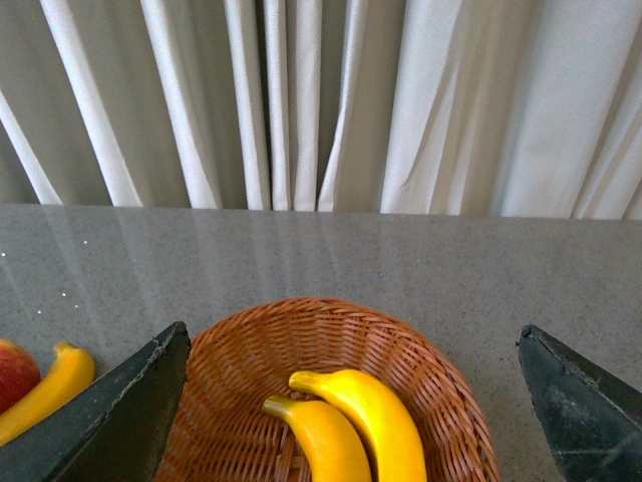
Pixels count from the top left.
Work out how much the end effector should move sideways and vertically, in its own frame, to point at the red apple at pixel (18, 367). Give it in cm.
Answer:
25.6 left, 17.8 down
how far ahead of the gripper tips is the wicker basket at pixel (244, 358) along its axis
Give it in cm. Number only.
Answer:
17.0
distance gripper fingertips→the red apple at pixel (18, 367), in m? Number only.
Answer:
0.348
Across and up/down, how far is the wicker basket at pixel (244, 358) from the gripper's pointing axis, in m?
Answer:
0.074 left, 0.184 down
